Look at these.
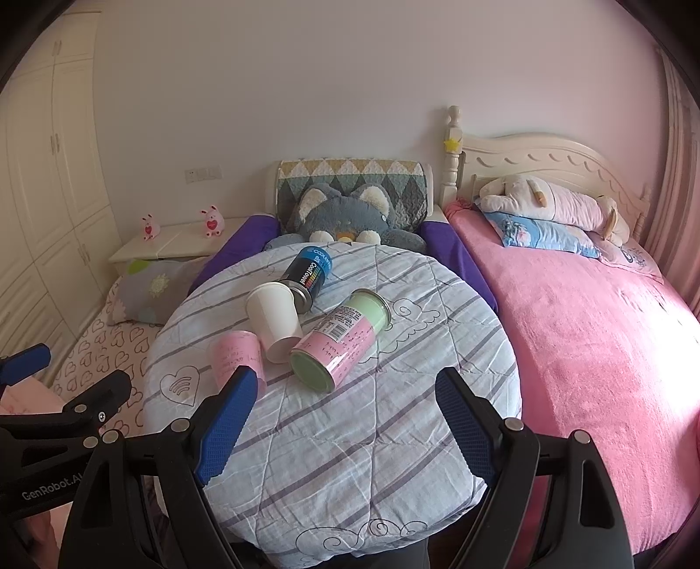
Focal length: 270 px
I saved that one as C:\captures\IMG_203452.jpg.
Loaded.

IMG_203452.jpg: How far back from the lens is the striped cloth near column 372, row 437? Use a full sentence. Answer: Seen from the camera, the striped cloth near column 372, row 437 lies at a depth of 25.6 cm.
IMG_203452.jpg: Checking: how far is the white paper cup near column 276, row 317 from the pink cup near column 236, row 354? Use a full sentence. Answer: Taking depth into account, the white paper cup near column 276, row 317 and the pink cup near column 236, row 354 are 7.2 cm apart.
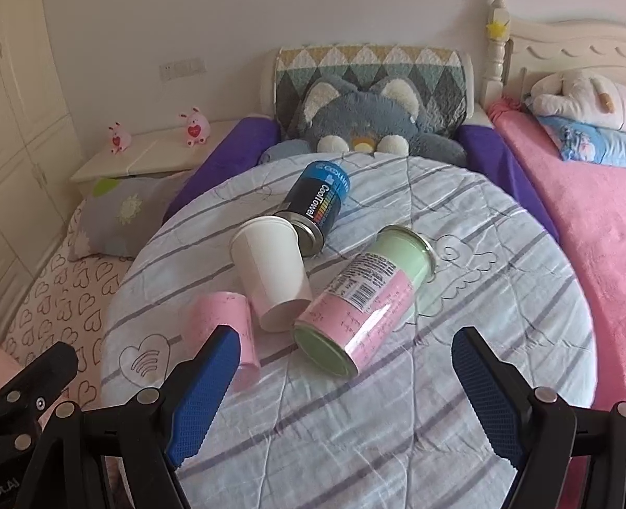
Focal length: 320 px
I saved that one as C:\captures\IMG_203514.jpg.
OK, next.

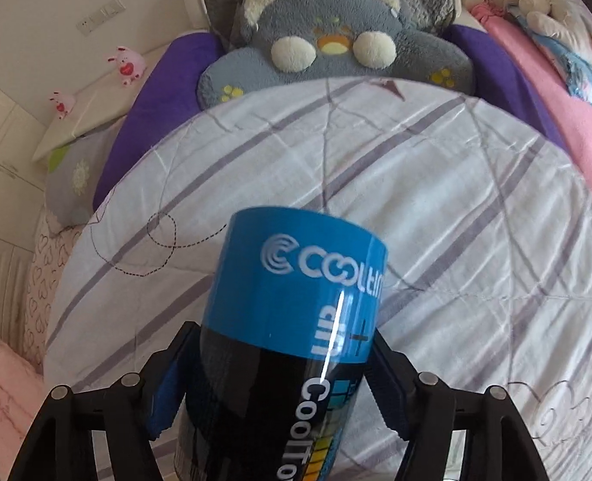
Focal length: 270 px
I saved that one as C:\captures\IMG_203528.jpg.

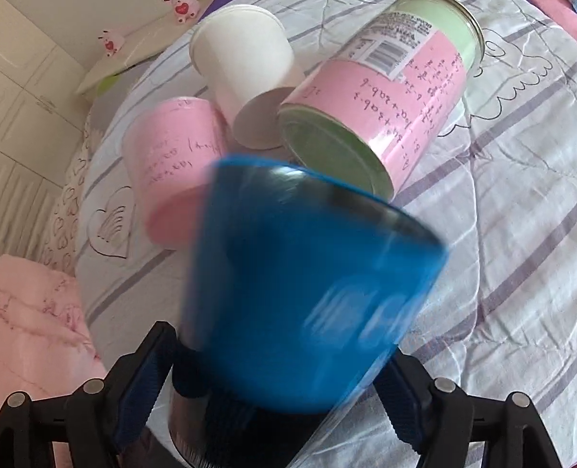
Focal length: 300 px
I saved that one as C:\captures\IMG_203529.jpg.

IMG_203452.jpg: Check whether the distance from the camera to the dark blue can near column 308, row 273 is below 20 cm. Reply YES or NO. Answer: NO
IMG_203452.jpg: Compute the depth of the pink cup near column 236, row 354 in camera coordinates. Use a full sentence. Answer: The pink cup near column 236, row 354 appears at a camera distance of 27.8 cm.
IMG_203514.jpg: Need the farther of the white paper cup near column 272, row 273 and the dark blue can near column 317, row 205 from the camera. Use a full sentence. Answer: Of the white paper cup near column 272, row 273 and the dark blue can near column 317, row 205, the more remote from the camera is the dark blue can.
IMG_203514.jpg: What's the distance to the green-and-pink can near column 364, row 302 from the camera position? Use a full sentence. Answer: The green-and-pink can near column 364, row 302 lies at roughly 23.5 cm from the camera.
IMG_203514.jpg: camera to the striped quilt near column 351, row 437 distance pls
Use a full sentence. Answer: The striped quilt near column 351, row 437 lies at roughly 21.7 cm from the camera.
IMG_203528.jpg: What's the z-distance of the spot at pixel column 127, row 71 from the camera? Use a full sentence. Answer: The spot at pixel column 127, row 71 appears at a camera distance of 66.6 cm.
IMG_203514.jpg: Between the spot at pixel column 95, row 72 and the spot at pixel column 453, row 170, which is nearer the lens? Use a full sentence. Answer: The spot at pixel column 453, row 170 and the spot at pixel column 95, row 72 differ in depth, and the closer of them is the spot at pixel column 453, row 170.
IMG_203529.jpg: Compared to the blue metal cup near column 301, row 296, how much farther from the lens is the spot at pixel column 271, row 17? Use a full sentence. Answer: The additional distance from the camera to the spot at pixel column 271, row 17, beyond the blue metal cup near column 301, row 296, is 10.2 cm.
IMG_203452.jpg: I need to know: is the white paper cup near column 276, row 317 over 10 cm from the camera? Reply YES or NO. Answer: YES
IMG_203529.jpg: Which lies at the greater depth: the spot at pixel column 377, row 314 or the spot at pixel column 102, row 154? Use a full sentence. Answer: As for the spot at pixel column 377, row 314 and the spot at pixel column 102, row 154, the farther away is the spot at pixel column 102, row 154.
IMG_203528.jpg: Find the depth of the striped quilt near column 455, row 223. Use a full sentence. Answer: The camera sees the striped quilt near column 455, row 223 at a depth of 12.6 cm.
